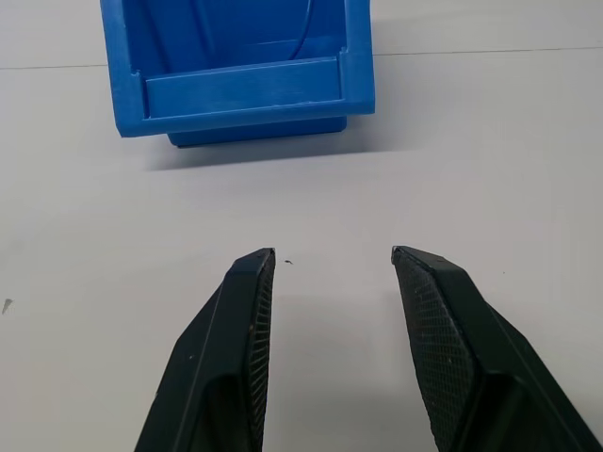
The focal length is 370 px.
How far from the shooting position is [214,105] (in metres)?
0.170

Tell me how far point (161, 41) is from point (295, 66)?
80 mm

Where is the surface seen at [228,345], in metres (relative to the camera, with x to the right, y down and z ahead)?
(-0.012, 0.020, 0.062)

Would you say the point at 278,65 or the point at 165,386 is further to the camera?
the point at 278,65

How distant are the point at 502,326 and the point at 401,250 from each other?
0.110 ft

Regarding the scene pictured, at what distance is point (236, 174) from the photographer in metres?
0.198

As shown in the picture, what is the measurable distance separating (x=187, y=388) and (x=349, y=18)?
16.0 cm

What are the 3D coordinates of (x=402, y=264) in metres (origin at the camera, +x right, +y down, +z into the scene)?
(0.026, 0.009, 0.091)

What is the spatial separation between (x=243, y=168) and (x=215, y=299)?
136 millimetres

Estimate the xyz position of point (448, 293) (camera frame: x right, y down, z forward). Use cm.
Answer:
(2.8, 1.2, 7.0)

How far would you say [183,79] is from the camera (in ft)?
0.557

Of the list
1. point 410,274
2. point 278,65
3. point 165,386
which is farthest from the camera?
point 278,65

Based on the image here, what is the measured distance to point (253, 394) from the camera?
63mm

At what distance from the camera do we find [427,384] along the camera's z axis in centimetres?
7.5

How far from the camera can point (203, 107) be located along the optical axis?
0.171 metres

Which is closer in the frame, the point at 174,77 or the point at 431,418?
the point at 431,418

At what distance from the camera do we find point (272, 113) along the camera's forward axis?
17.1 centimetres

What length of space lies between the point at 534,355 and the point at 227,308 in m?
0.053

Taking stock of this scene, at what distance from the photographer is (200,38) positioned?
0.731 ft

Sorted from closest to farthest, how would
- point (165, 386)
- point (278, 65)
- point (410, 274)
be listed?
point (165, 386), point (410, 274), point (278, 65)

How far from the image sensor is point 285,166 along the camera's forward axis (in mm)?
197

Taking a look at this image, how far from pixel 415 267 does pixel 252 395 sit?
0.044m
